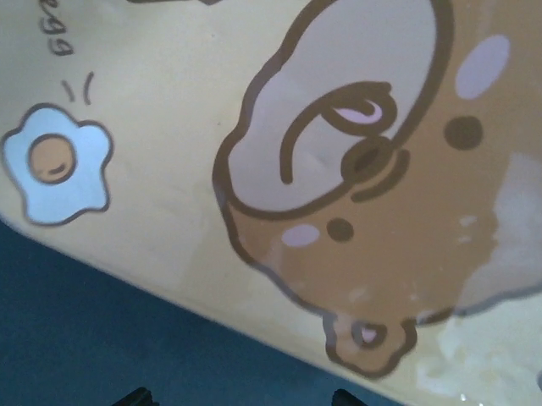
Can you tell how far the surface at (222, 104) is from the camera? (Unit: m) Number only.
0.089
In the actual world, the surface at (288, 63) is how far from the surface at (409, 281)? (Unit: m) Number only.
0.062
depth of the surface at (204, 64)
(Unit: m) Number only.
0.087
